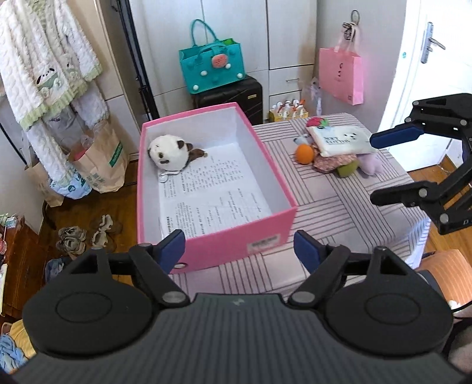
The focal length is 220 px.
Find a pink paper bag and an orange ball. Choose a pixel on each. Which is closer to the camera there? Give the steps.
Pink paper bag: at (341, 72), depth ≈ 95.0 cm
Orange ball: at (303, 154), depth ≈ 44.5 cm
Compare the depths: 44.5 < 95.0
Answer: orange ball
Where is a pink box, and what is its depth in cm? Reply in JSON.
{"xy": [215, 127], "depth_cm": 47.2}
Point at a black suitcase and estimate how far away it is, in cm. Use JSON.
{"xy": [244, 92], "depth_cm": 102.5}
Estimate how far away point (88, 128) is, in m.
1.060
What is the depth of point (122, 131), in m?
1.265
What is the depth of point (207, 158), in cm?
48.8
